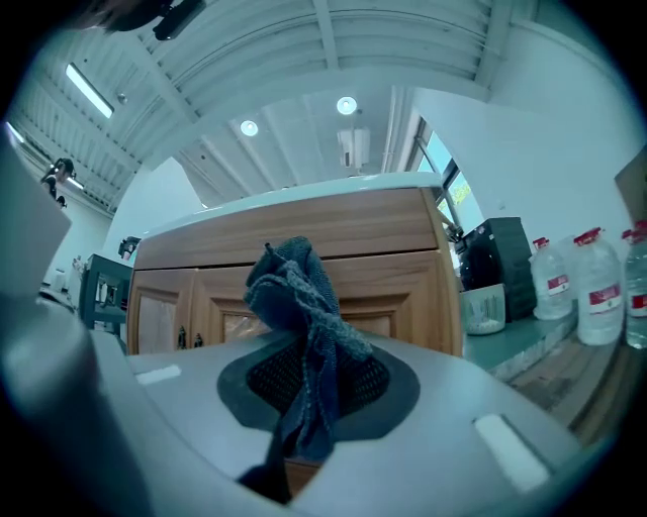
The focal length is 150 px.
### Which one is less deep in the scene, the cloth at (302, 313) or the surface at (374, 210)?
the cloth at (302, 313)

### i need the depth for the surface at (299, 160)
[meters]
5.725 m

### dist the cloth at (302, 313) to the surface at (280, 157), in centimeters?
698.7 cm

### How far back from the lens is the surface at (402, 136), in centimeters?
350.3 cm

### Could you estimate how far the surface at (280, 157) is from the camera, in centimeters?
553.7 cm

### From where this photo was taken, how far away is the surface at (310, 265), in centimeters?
11.2 cm

